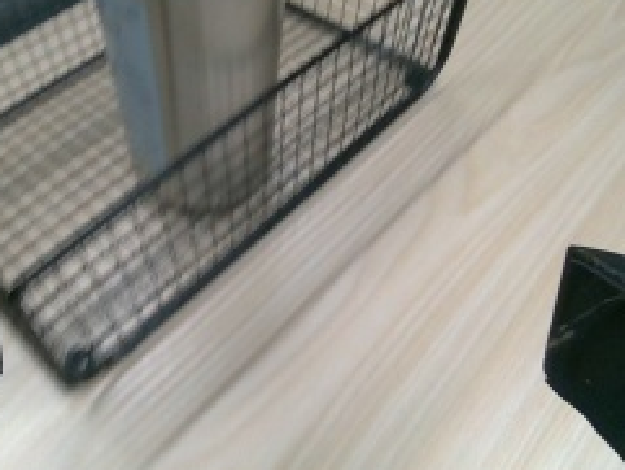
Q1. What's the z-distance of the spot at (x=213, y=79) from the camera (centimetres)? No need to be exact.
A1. 26 cm

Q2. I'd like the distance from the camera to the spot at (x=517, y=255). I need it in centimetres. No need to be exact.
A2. 34 cm

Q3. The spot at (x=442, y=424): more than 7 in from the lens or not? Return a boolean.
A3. true

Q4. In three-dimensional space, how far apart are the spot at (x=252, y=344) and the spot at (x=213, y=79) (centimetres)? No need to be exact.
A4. 13 cm

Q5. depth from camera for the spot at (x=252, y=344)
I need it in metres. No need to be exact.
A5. 0.29 m

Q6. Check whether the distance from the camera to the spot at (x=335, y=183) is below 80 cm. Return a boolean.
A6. true

